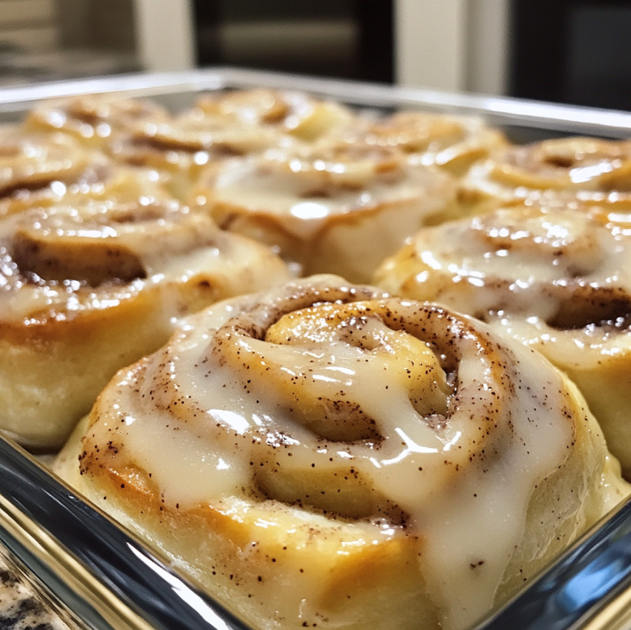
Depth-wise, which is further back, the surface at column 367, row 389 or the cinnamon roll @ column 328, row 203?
The cinnamon roll @ column 328, row 203
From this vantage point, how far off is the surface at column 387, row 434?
Around 25.7 centimetres
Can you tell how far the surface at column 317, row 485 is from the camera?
Around 25.6 centimetres
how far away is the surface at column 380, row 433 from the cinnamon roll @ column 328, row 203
Around 13.8 centimetres
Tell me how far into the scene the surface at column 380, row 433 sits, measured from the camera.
Around 25.7 centimetres
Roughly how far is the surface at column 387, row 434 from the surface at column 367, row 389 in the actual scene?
Around 1.1 centimetres
